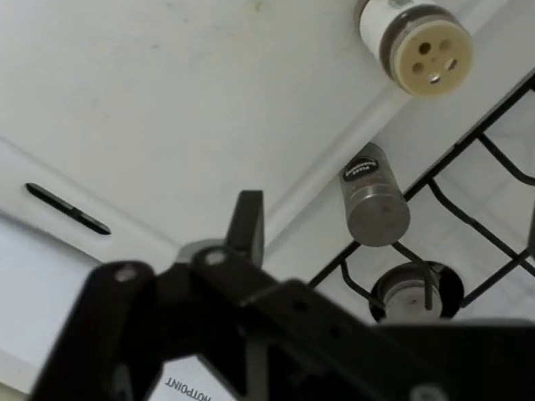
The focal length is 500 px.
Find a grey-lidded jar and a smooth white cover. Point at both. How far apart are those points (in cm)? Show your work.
Grey-lidded jar: at (372, 190), depth: about 35.2 cm
Smooth white cover: at (133, 101), depth: about 35.7 cm
Gap across the image: about 18.1 cm
Depth gap = 35.7 - 35.2 = 0.5 cm
Straight-line distance = sqrt(gap across the image^2 + depth gap^2) = sqrt(18.1^2 + 0.5^2) = 18.1 cm
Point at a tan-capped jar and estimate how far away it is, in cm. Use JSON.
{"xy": [417, 39], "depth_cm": 23.8}
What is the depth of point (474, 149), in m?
0.437
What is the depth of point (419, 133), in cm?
42.3
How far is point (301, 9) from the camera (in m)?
0.333
